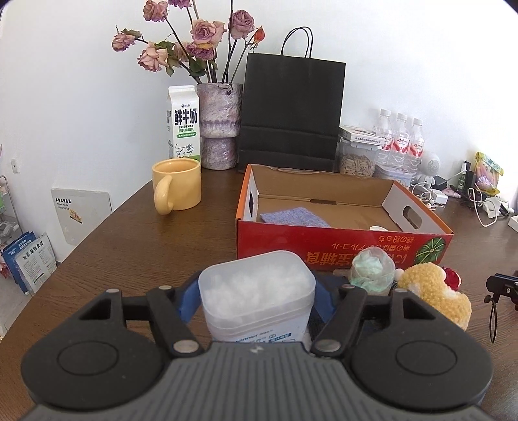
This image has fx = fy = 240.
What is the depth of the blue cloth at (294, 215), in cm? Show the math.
Physical size ≈ 10.8 cm
Edges: (262, 213), (321, 218)
Apparent size = √((321 − 262)² + (218 − 213)²) = 59 px
Distance from the camera = focal length × physical size / apparent size = 240 × 10.8 / 59 = 43.9 cm
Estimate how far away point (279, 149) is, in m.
0.621
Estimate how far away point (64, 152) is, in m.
0.785
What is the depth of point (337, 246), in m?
0.292
